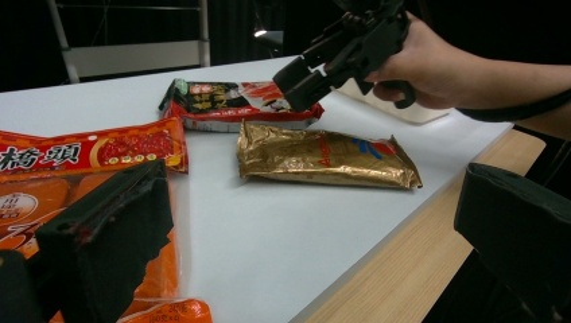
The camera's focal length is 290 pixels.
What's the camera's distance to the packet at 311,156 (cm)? Roughly 30.1cm.
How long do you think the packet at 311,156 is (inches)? Around 7.4in long.
